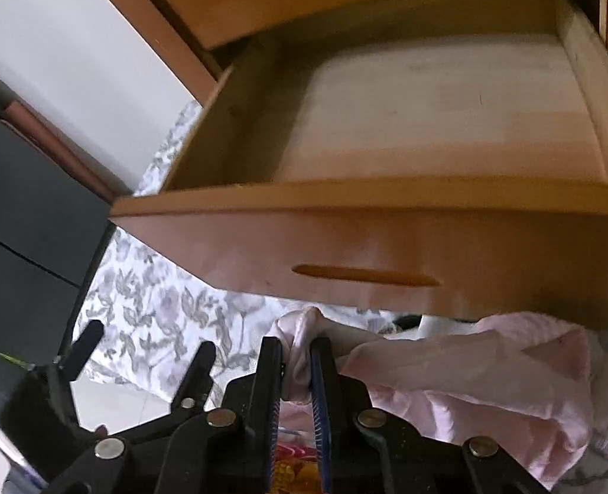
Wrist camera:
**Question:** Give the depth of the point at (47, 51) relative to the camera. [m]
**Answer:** The camera is 0.840 metres from the point at (47, 51).

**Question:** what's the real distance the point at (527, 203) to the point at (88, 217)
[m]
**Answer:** 1.721 metres or so.

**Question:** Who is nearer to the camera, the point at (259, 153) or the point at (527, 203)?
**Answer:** the point at (527, 203)

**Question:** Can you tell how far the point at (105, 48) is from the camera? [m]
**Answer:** Its depth is about 0.816 metres.

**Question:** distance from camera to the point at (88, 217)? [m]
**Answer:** Somewhere near 1.459 metres.

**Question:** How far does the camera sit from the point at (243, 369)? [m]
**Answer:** That's 0.447 metres.

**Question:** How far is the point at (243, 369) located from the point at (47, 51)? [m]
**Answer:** Just about 1.173 metres.

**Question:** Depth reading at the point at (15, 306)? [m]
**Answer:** That's 1.103 metres.

